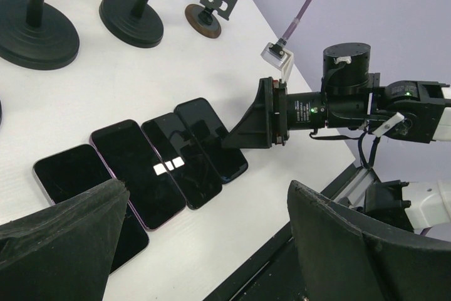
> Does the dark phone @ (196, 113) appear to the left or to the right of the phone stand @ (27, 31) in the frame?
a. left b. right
b.
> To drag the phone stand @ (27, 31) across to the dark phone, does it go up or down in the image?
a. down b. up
a.
